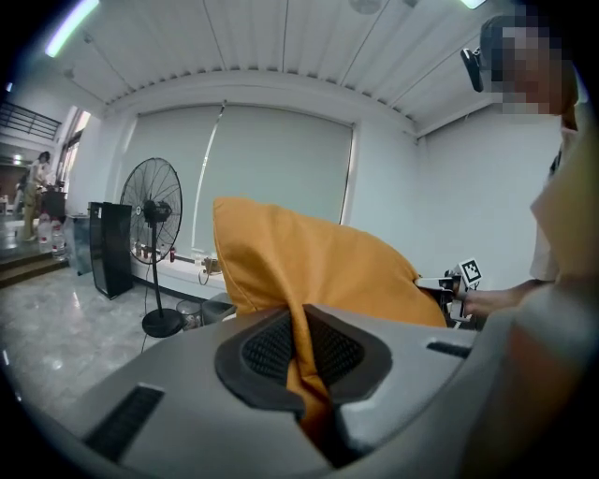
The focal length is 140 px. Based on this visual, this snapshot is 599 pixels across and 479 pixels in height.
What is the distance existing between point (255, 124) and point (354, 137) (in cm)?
129.7

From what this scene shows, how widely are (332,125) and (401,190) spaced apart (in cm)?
125.7

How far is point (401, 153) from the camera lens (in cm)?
151.4

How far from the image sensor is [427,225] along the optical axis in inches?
56.97

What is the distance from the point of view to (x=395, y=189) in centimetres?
153.7

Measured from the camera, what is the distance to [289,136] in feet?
5.025

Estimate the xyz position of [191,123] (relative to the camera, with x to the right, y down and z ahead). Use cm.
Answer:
(-144.7, -156.8, 134.7)

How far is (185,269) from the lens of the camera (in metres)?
1.368

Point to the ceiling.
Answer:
(282, 46)

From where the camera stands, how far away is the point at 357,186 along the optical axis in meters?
1.474

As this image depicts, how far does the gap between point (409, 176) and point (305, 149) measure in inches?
57.45

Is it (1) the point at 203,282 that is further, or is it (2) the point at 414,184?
(2) the point at 414,184

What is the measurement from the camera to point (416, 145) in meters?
1.545

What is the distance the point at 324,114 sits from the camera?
152.4cm

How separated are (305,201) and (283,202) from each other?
0.262 m

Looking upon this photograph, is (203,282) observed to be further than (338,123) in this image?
No

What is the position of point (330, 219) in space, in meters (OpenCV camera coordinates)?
(0.413, -0.213, 1.680)
